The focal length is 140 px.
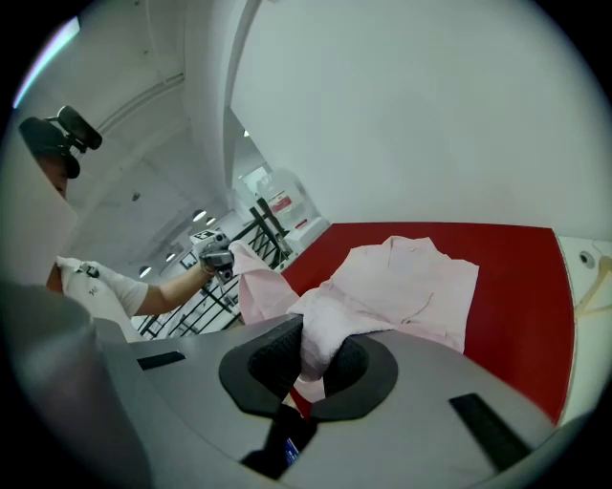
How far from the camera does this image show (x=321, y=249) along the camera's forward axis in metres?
0.867

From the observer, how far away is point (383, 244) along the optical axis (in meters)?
0.567

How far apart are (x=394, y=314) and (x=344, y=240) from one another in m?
0.522

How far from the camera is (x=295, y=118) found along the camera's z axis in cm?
64.6

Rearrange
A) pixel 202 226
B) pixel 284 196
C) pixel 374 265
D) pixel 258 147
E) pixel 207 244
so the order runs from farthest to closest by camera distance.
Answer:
pixel 202 226 > pixel 258 147 > pixel 284 196 > pixel 374 265 > pixel 207 244

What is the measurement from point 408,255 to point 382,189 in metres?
0.328

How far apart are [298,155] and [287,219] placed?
44.4 cm

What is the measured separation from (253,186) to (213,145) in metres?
2.474

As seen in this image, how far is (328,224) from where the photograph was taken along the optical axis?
111.5 centimetres

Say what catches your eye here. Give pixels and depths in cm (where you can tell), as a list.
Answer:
- garment [412, 282]: 37.5 cm
- red table [521, 296]

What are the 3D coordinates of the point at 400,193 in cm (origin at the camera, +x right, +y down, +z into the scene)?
(38.3, -21.5, 55.7)

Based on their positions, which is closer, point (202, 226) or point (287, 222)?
point (287, 222)

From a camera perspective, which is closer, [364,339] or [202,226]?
[364,339]

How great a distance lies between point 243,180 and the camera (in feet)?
13.207

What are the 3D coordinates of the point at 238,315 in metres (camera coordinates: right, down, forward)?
(-1.283, 1.273, 2.204)

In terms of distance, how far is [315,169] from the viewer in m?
0.838

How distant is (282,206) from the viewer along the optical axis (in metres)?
0.968

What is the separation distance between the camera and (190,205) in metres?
3.752
